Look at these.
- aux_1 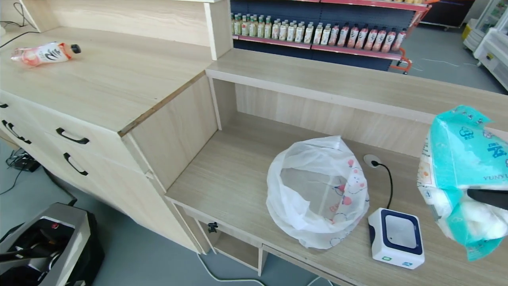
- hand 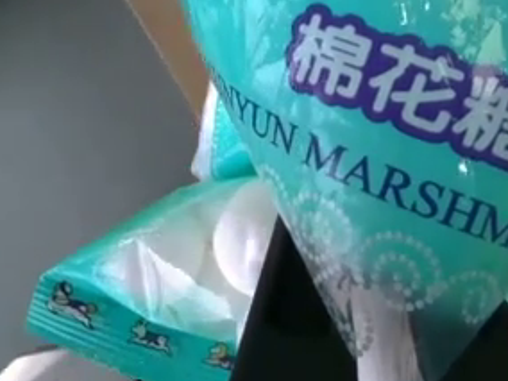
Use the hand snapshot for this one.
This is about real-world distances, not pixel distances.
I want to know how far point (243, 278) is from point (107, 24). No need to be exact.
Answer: About 4 ft.
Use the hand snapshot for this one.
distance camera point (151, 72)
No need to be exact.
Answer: About 4 ft.
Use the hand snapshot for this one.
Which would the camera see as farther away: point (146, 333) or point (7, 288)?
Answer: Point (7, 288).
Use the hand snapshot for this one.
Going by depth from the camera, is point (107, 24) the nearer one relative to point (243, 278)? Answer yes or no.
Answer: No.
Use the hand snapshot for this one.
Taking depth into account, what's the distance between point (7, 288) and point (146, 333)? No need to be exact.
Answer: About 4 ft.
